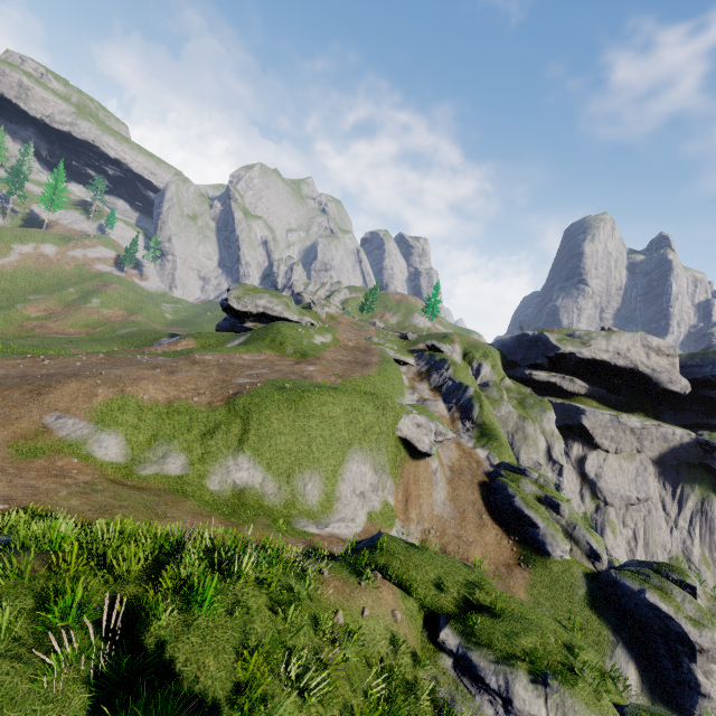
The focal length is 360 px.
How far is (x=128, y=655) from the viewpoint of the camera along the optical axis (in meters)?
6.03

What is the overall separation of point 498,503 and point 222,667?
24.4 meters

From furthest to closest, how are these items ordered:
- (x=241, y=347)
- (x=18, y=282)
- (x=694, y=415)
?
(x=18, y=282) → (x=694, y=415) → (x=241, y=347)

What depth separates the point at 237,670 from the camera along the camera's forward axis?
21.6ft

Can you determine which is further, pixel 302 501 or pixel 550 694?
pixel 302 501

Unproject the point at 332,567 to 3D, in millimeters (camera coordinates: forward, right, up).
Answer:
(11312, -795, -6628)

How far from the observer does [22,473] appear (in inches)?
543

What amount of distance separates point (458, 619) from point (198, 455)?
14.4 metres

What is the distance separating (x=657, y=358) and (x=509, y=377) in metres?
20.7

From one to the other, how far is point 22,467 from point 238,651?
1329cm

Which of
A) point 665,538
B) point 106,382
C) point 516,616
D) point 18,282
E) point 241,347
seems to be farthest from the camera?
point 18,282

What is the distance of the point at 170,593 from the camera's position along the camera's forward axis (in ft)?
24.0

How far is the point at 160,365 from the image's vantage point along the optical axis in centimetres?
2552

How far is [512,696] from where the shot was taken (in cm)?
983

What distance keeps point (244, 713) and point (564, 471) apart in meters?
46.3

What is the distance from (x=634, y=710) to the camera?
10.2 metres

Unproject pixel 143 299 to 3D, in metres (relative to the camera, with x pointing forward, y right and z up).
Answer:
(79.50, -47.58, 13.04)

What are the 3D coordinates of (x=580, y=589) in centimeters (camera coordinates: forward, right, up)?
(2134, 1324, -1377)

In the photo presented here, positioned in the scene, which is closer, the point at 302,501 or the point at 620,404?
the point at 302,501

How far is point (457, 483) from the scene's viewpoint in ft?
91.7

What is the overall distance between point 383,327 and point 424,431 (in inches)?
1948

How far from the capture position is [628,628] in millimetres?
19938

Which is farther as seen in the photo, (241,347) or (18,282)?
(18,282)
